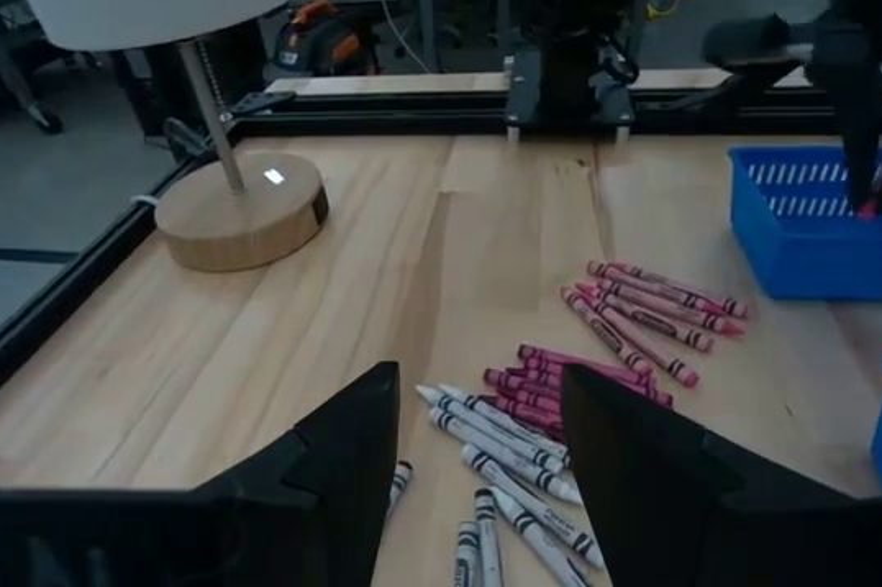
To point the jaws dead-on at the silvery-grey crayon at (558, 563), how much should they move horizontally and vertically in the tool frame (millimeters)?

42 millimeters right; 129 millimeters down

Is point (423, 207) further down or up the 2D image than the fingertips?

up

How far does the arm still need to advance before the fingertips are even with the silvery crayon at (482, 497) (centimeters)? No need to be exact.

11 centimeters

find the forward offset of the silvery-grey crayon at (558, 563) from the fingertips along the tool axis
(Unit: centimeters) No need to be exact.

8 centimeters

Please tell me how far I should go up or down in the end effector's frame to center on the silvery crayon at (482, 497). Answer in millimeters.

120 millimeters down

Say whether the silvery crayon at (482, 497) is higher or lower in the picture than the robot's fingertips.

lower

